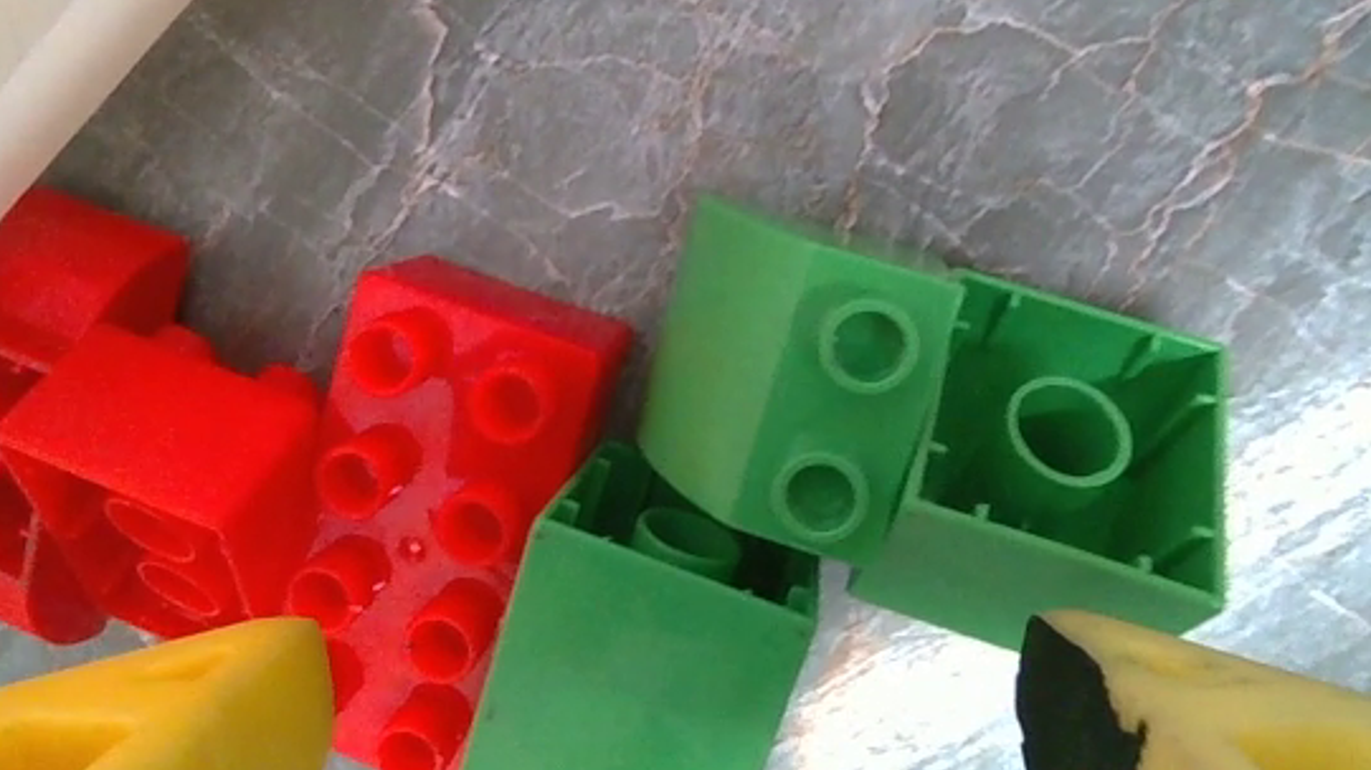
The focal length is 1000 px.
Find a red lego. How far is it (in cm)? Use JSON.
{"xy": [472, 383], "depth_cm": 11.7}
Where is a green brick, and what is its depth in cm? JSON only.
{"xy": [660, 626], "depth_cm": 10.5}
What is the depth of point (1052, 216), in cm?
12.2
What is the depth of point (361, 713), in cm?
12.8
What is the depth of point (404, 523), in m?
0.124
